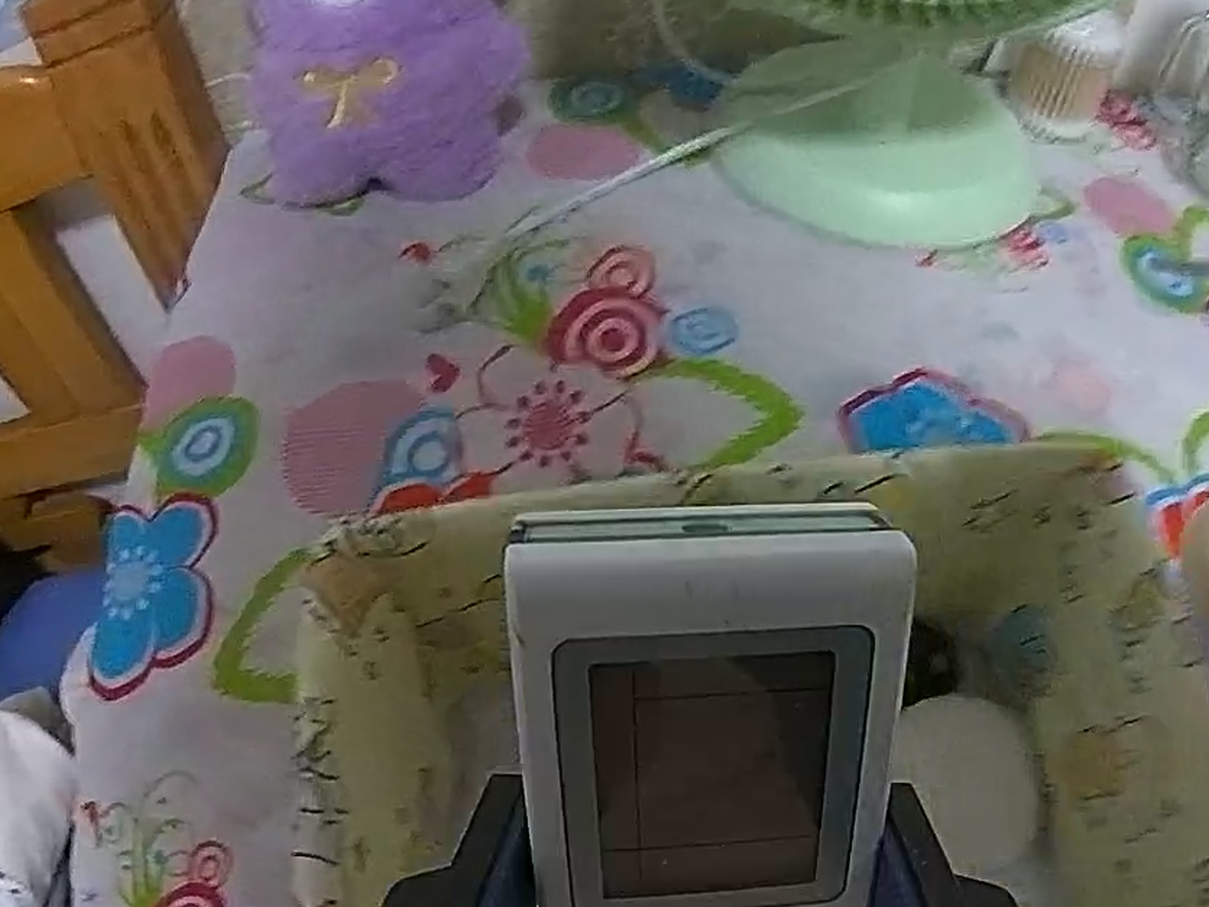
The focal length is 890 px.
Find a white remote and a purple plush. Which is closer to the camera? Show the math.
White remote: pixel (703, 660), depth ~ 9.3 cm
Purple plush: pixel (391, 60), depth ~ 32.6 cm
Comparison: 9.3 < 32.6
Answer: white remote
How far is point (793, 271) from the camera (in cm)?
37.0
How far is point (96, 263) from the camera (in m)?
0.470
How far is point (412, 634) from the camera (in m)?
0.217
